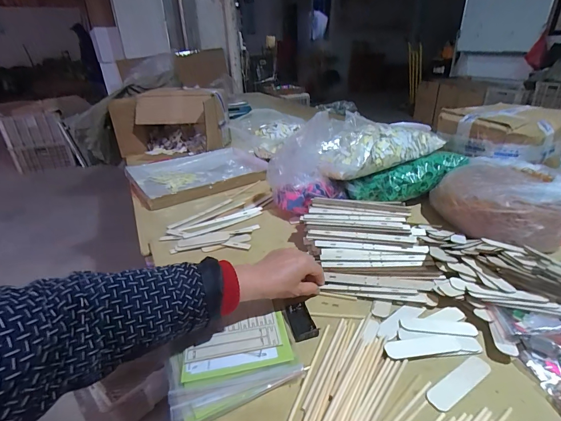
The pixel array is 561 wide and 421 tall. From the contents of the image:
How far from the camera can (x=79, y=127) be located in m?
1.921

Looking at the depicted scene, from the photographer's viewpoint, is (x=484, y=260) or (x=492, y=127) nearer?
(x=484, y=260)

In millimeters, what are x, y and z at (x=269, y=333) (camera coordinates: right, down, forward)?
(-15, 174, 459)

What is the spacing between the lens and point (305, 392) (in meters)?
0.385

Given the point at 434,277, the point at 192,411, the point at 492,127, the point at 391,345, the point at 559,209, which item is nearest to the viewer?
the point at 192,411

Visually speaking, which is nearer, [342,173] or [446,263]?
[446,263]

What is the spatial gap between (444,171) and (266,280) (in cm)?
54.7

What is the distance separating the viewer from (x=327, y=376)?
40.0 centimetres

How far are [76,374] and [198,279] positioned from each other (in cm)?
14.8

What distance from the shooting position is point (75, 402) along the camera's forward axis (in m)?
1.125

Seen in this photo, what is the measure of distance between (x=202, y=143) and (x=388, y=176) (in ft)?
2.554

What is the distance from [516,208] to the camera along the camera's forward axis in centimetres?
59.4

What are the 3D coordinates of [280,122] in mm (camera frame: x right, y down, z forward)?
(1, -288, 1060)

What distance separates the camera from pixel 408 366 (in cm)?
40.9

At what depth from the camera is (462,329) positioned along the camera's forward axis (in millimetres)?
456

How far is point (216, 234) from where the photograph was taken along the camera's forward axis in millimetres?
694

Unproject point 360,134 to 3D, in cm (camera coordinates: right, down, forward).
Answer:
(18.8, -17.7, 74.8)

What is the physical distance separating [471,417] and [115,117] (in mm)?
1338

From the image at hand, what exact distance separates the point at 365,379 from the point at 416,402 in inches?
2.35

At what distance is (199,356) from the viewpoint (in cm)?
42.7

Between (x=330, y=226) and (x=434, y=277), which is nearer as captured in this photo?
(x=434, y=277)

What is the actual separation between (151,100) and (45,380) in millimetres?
1043

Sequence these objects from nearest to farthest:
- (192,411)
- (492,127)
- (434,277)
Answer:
(192,411) < (434,277) < (492,127)
